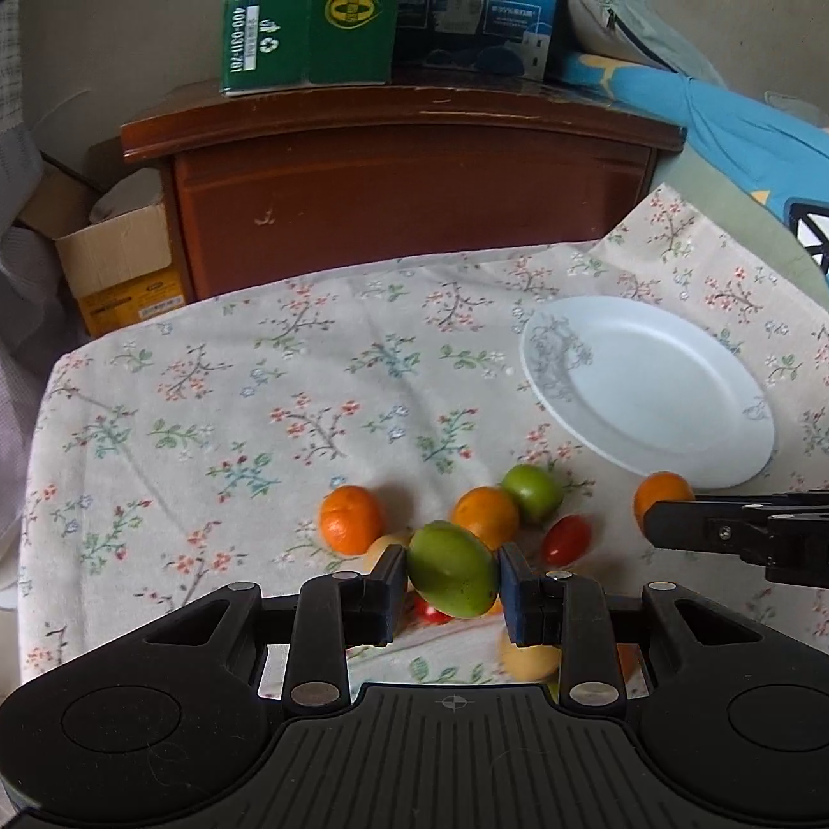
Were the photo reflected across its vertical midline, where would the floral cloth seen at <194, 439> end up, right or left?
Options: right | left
right
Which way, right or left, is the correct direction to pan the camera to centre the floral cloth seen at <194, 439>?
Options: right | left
left
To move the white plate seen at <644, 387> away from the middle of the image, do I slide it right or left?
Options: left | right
right
